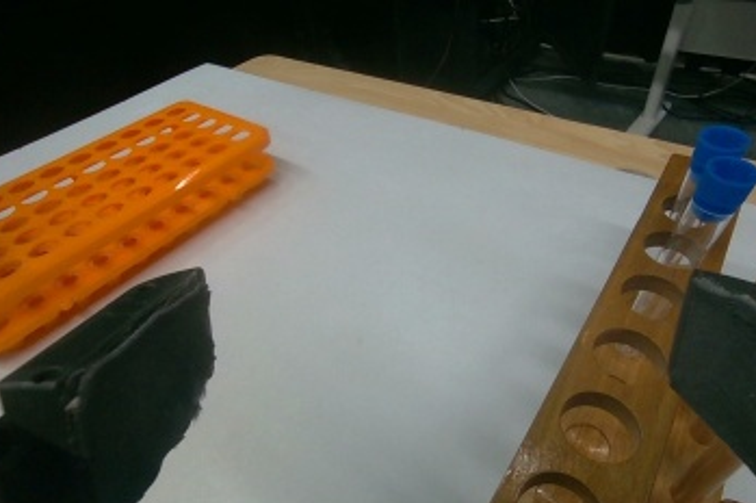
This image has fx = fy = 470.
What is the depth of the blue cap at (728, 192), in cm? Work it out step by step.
Real span: about 1.6 cm
Edges: (704, 174), (742, 203)
Apparent span = sqrt((742 - 704)^2 + (203 - 174)^2) = 48 px
Depth = focal length * real span / apparent span = 470 * 1.6 / 48 = 15.7 cm
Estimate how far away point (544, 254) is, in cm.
31.3
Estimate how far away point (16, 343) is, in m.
0.30
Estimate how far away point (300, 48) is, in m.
1.60
